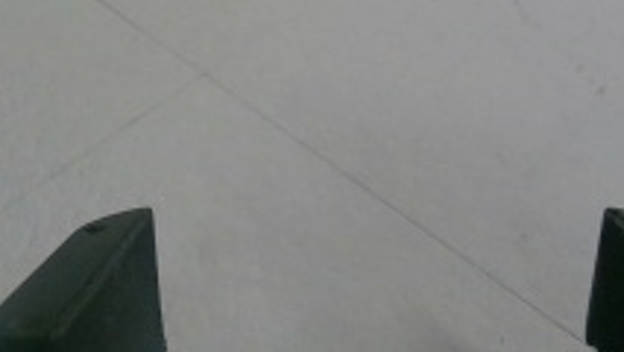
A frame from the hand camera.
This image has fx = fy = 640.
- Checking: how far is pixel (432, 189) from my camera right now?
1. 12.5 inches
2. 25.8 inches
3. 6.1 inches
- 3.
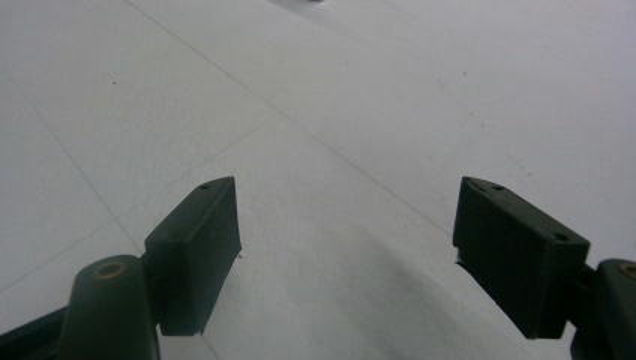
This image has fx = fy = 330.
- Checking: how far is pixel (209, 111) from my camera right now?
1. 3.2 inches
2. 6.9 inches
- 2.
